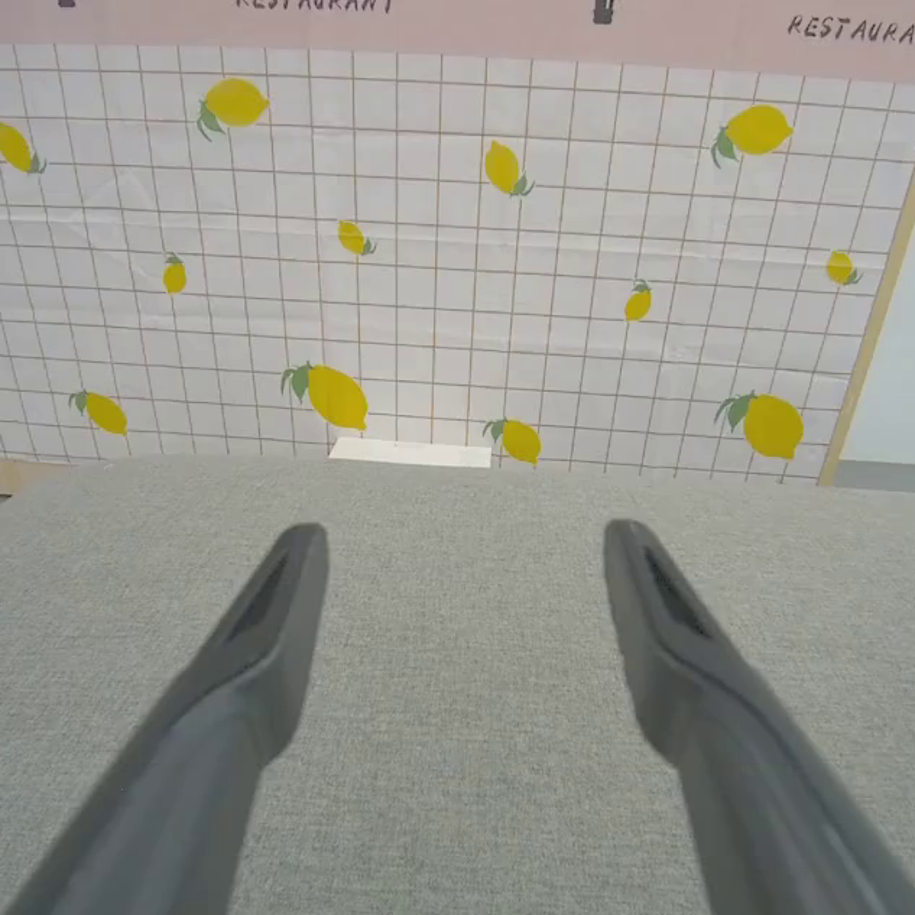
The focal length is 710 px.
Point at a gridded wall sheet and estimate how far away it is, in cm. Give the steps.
Location: (269, 250)
Opposite edges: (383, 437), (395, 54)
Size in the image = √((395 - 383)² + (437 - 54)²) = 383 px
Actual size ≈ 45.6 cm
Depth = focal length × actual size / size in the image = 710 × 45.6 / 383 = 84.5 cm
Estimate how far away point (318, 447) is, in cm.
100.4
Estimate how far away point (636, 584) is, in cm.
9.2
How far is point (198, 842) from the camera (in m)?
0.066
